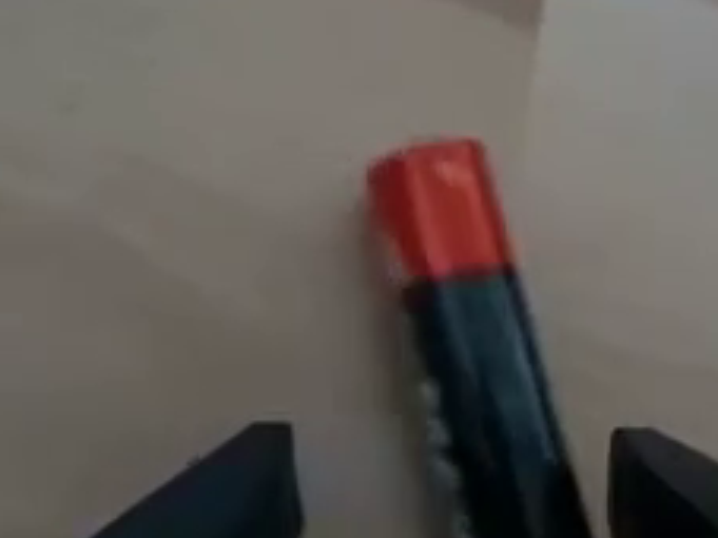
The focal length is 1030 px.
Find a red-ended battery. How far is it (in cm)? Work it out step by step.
Pixel: (495, 431)
Opposite edges: (420, 386), (540, 354)
Size in the image = √((540 − 420)² + (386 − 354)²) = 124 px
Real size ≈ 1.3 cm
Distance from the camera = focal length × real size ÷ size in the image = 1030 × 1.3 ÷ 124 = 10.8 cm
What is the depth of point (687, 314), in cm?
12.4
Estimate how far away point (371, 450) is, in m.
0.113
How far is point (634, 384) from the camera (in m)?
0.120
